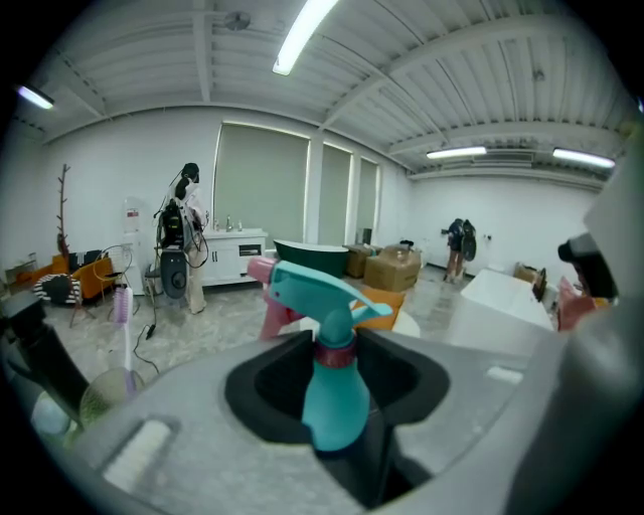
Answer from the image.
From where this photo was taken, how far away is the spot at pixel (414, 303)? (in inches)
Somewhere near 72.5 inches.
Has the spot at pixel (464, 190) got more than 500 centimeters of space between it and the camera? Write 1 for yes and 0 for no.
0
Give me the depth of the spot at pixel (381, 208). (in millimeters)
It's roughly 3481 millimeters from the lens.
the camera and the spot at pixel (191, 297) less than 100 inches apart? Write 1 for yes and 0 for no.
1
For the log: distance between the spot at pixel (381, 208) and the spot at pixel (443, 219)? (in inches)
roughly 69.5 inches
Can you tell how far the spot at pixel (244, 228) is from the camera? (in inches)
About 85.0 inches.
